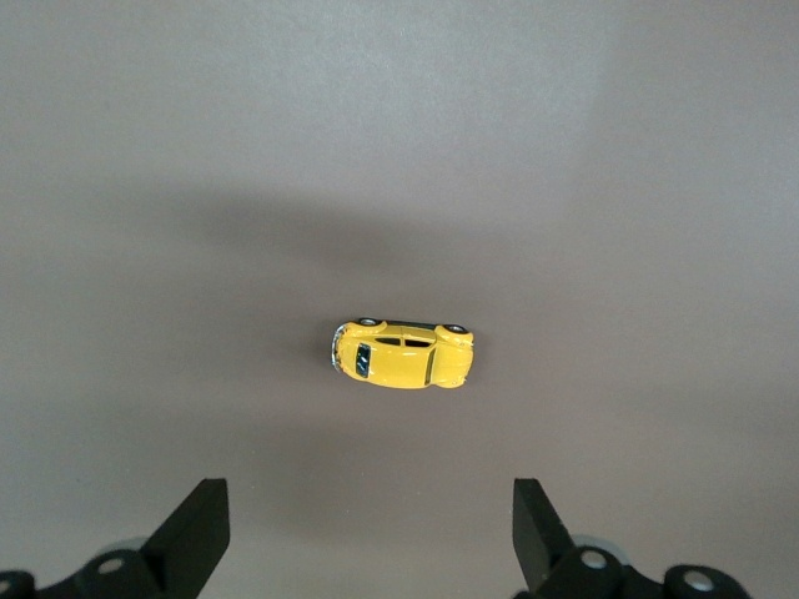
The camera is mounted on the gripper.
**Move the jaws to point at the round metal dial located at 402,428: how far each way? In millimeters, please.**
I can't see the round metal dial here.

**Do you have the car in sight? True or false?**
true

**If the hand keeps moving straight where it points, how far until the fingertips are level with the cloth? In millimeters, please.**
The camera can't see the cloth from here.

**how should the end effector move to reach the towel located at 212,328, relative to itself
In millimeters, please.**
I can't see the towel here.

